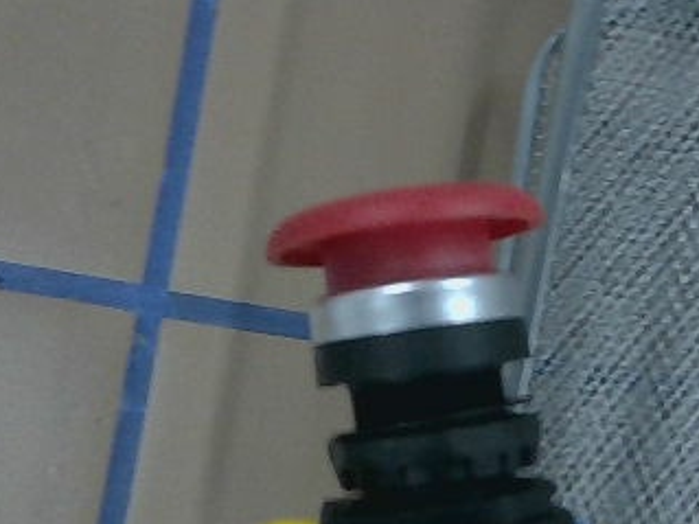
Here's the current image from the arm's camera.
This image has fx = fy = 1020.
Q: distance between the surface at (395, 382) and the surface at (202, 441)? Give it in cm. Around 24.3cm, point to point.
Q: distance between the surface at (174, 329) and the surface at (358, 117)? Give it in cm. Around 10.3cm, point to point.
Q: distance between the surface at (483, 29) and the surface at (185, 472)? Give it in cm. Around 19.6cm, point to point.
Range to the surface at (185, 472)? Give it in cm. The depth is 37.7cm.
